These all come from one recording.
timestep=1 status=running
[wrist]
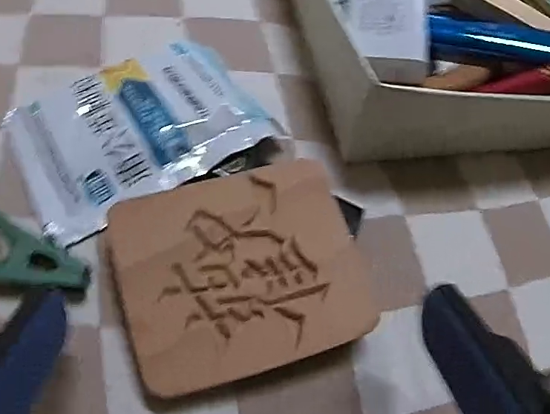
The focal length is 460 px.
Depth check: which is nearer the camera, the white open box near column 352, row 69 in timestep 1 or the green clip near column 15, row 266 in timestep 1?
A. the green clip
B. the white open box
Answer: A.
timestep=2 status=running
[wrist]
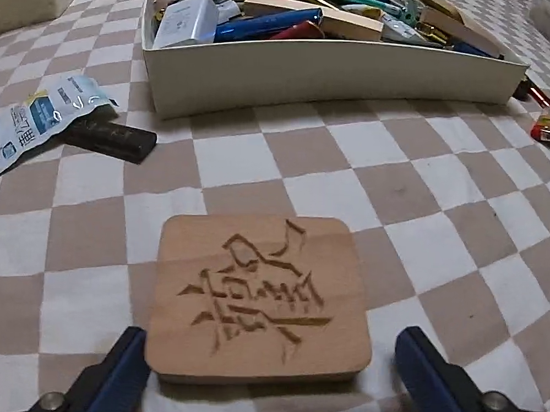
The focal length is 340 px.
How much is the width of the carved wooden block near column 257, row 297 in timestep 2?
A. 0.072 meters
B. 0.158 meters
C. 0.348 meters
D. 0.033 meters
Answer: A.
